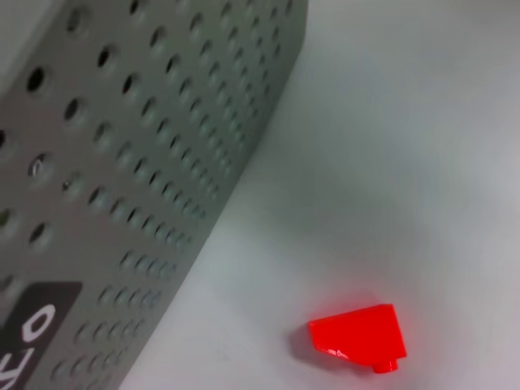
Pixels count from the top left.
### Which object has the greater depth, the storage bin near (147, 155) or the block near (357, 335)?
block

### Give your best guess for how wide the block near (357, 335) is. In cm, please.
1.9

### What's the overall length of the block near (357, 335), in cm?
2.9

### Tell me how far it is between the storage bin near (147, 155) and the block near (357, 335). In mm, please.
110

